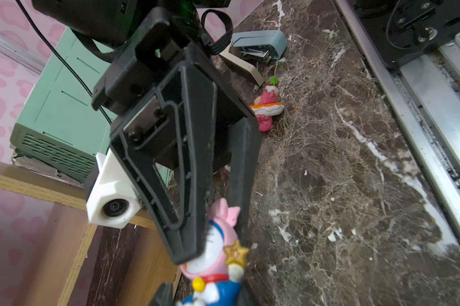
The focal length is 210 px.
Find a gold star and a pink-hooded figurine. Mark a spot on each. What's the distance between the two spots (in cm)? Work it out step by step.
Gold star: pixel (235, 251), depth ≈ 8.5 cm
Pink-hooded figurine: pixel (216, 271), depth ≈ 8.2 cm
Gap across the image ≈ 1.0 cm
Depth gap = 8.5 − 8.2 = 0.3 cm
Distance = √(gap across the image² + depth gap²) = √(1.0² + 0.3²) = 1.0 cm
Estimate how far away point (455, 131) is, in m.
0.183
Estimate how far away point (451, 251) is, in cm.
16.2
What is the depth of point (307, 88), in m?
0.307
